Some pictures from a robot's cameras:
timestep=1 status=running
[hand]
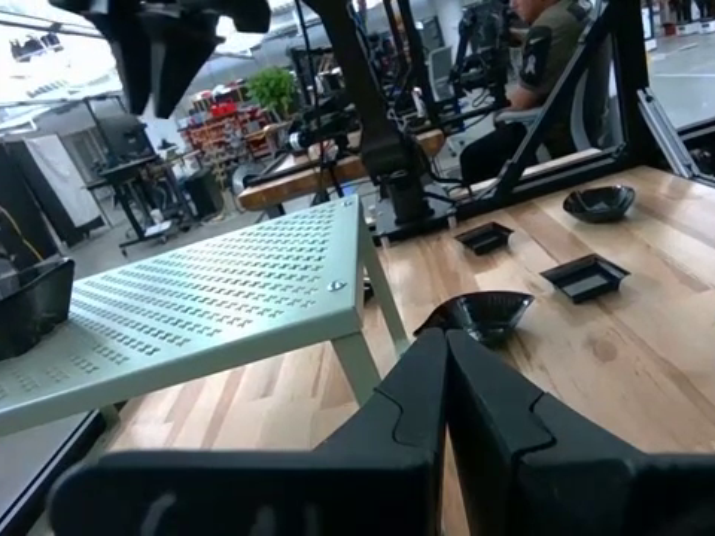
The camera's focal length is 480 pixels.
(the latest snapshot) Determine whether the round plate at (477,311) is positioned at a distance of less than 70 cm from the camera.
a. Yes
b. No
a
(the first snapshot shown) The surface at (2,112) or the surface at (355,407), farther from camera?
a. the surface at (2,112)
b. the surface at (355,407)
a
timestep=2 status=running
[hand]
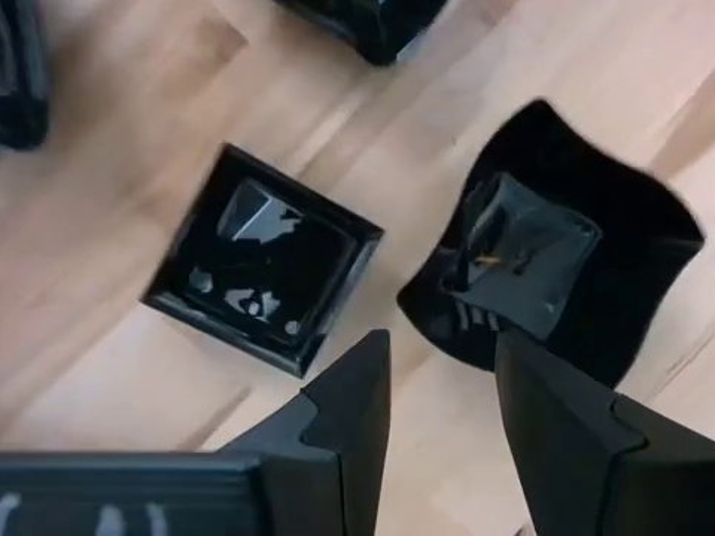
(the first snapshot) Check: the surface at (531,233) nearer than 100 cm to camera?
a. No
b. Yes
b
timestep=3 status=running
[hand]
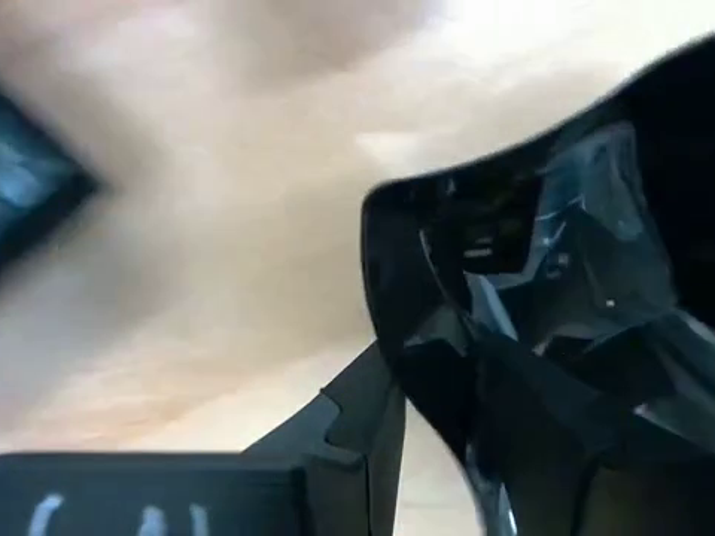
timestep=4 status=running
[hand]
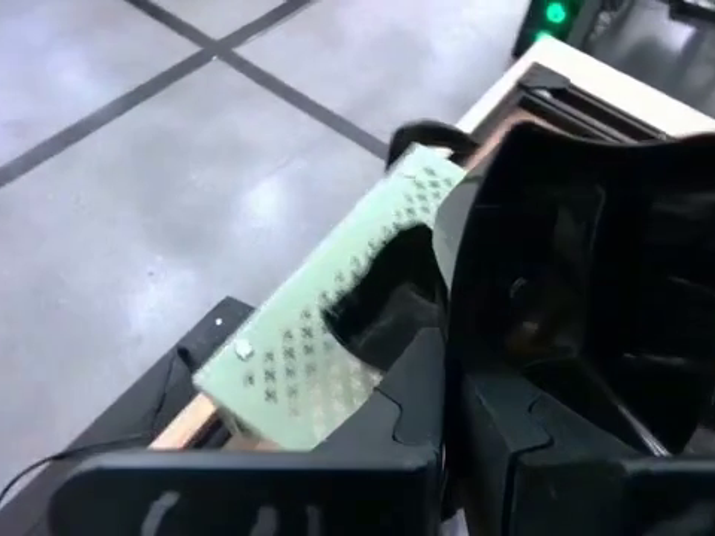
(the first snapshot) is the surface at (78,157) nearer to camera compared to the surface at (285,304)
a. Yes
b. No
b
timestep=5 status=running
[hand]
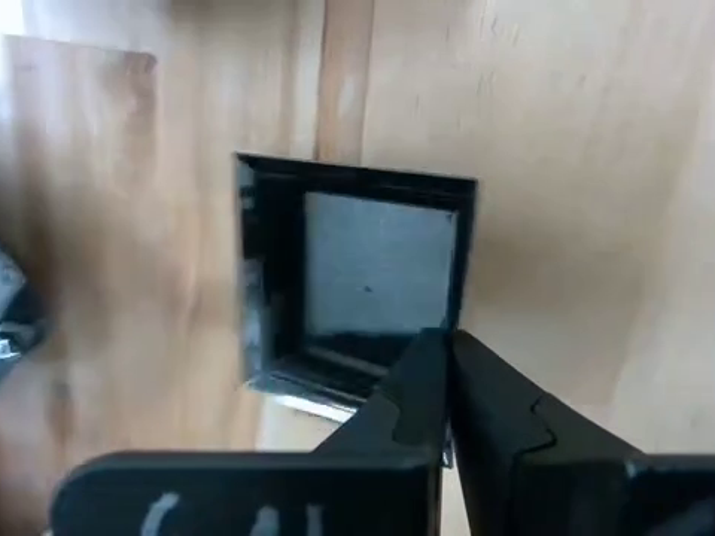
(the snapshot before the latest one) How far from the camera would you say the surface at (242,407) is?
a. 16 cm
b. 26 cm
b
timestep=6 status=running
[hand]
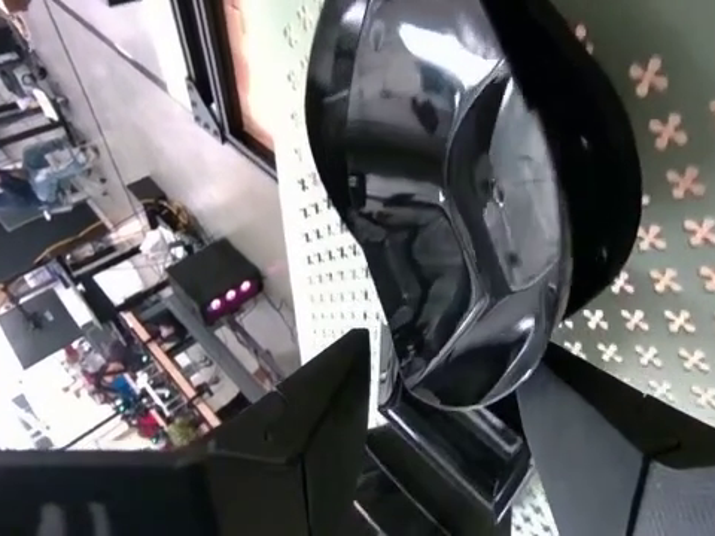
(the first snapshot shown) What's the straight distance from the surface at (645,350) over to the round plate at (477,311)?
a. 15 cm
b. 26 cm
a
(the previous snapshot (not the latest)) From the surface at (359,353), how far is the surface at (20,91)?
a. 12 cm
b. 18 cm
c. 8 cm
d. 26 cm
a
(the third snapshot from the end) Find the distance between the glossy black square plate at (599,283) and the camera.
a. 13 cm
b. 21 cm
a
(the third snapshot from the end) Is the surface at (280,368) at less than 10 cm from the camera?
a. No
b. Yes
a
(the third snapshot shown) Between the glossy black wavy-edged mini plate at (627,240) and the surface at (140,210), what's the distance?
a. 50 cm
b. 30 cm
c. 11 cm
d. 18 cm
c
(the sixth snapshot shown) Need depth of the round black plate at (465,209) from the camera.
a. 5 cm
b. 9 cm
b
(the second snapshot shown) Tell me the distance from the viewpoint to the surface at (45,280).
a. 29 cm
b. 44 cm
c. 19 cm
c
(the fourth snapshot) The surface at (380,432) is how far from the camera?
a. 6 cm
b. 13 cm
a
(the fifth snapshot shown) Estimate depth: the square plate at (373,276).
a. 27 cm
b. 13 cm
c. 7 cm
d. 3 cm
b
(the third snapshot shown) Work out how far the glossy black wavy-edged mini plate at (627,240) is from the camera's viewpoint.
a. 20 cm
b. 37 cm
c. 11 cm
c
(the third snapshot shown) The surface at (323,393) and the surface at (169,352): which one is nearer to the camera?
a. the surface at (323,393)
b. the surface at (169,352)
a
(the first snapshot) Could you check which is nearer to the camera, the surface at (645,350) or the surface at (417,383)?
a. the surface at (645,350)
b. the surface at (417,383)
b
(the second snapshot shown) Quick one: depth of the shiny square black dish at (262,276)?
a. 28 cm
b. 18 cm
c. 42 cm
b
